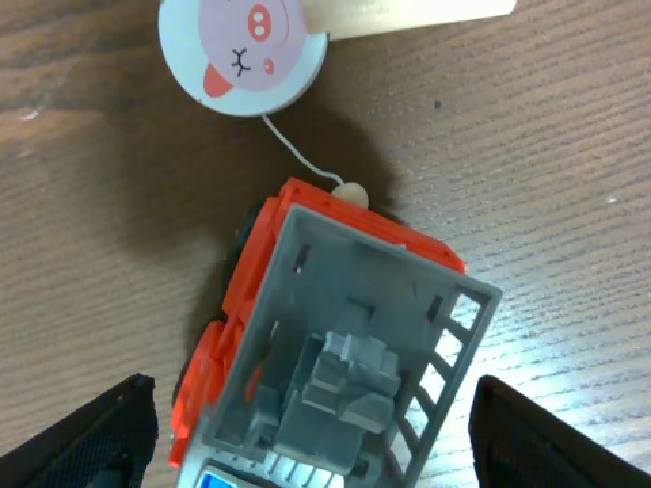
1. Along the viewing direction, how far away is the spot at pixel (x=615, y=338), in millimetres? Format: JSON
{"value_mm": 160}
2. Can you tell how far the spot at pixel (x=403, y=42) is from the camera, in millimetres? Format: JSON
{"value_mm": 139}
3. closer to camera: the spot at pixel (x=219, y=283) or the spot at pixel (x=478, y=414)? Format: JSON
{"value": "spot at pixel (x=478, y=414)"}
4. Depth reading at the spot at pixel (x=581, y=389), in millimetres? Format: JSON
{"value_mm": 164}
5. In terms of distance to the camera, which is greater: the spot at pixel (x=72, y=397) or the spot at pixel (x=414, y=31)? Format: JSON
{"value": "spot at pixel (x=72, y=397)"}
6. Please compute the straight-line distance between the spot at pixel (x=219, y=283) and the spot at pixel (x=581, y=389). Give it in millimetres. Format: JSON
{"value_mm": 137}
